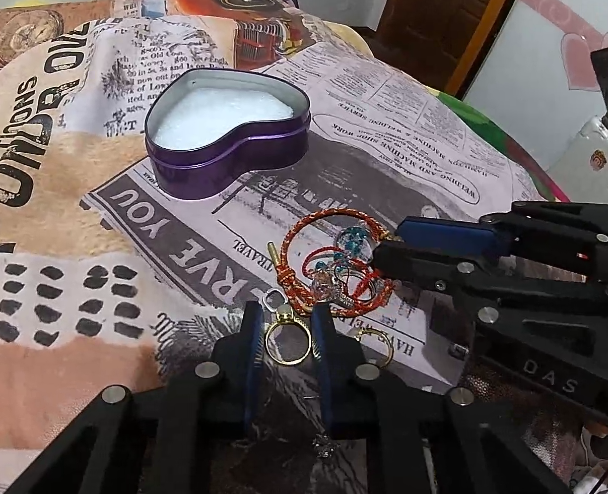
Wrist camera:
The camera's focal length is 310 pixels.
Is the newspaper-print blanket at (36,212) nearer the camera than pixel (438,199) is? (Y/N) Y.
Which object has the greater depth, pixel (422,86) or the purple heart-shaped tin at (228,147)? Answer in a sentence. In terms of distance to the camera, between pixel (422,86) and the purple heart-shaped tin at (228,147) the larger belongs to pixel (422,86).
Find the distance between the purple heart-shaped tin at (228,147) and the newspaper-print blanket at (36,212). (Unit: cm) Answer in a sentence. The estimated distance from the newspaper-print blanket at (36,212) to the purple heart-shaped tin at (228,147) is 11.0 centimetres.
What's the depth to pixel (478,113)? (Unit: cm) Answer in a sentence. The estimated depth of pixel (478,113) from the camera is 29.6 centimetres.
